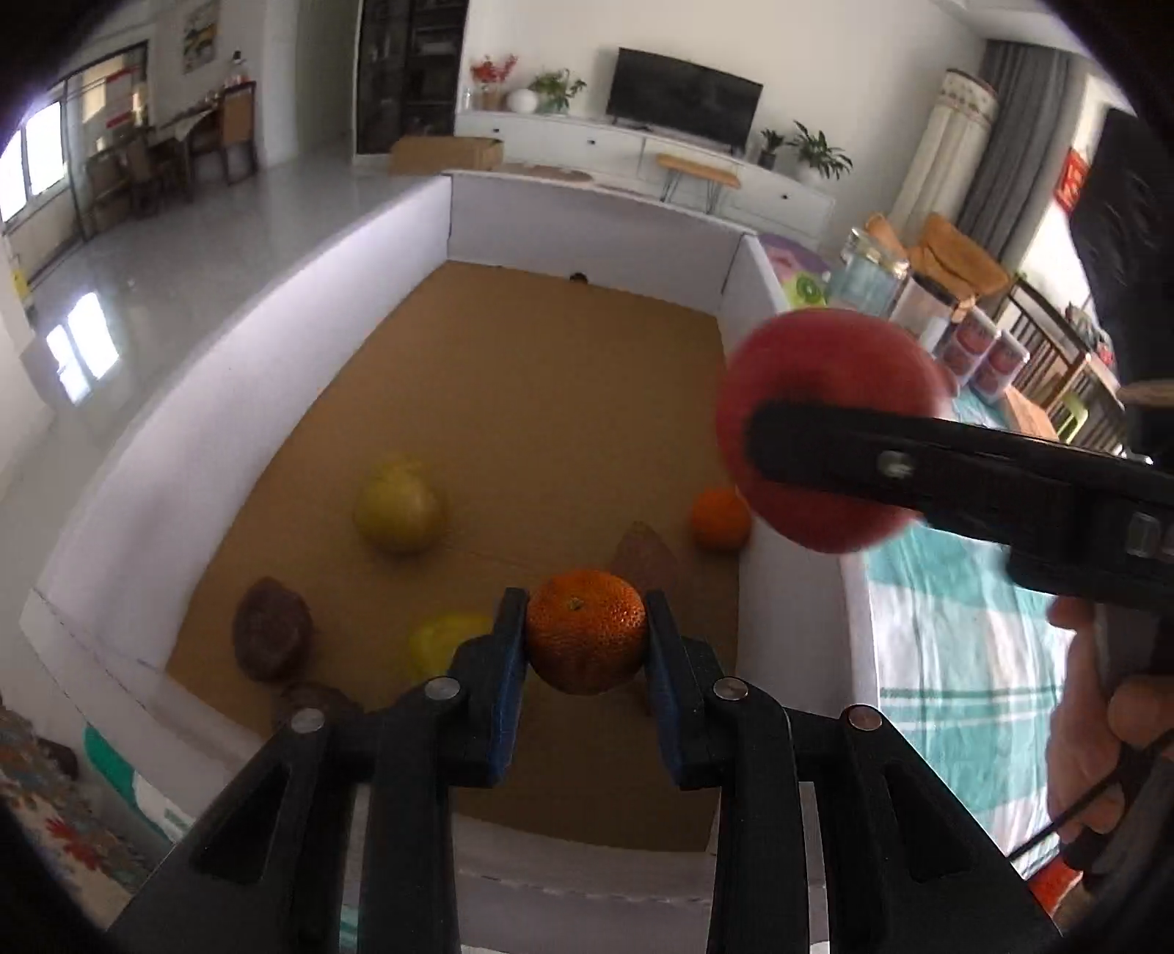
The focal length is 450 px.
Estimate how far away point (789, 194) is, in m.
2.079
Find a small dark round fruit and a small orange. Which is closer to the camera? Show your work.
Small dark round fruit: at (271, 624), depth: about 15.8 cm
Small orange: at (585, 617), depth: about 10.1 cm
Depths: 10.1 < 15.8
Closer to the camera: small orange
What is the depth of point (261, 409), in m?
0.208
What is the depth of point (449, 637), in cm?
16.0
